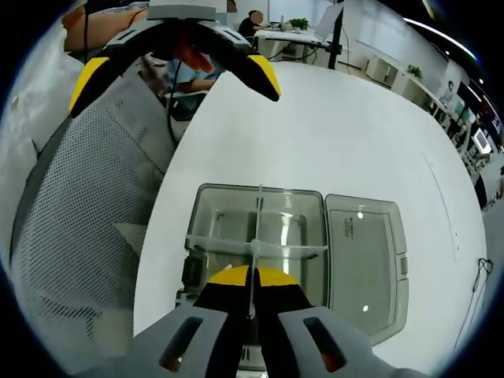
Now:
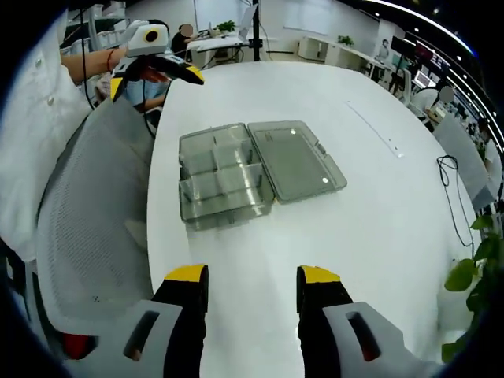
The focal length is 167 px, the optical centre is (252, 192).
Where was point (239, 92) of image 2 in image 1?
[312, 107]
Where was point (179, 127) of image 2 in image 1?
[213, 140]
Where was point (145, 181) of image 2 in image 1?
[148, 211]
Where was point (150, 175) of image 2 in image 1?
[151, 215]
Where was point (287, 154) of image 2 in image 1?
[362, 270]
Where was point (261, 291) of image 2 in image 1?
out of view
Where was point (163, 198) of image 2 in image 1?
[160, 266]
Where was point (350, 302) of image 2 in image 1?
on the gripper
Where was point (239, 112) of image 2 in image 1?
[309, 144]
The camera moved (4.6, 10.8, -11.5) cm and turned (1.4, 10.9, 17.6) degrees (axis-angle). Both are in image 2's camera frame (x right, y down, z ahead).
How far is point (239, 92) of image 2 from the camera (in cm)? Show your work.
Same point in image 1: (312, 107)
Lens distortion: too large to triangulate
Depth by eye ≈ 43.2 cm
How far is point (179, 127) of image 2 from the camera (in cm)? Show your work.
Same point in image 1: (213, 140)
Lens distortion: too large to triangulate
Depth by eye ≈ 34.6 cm
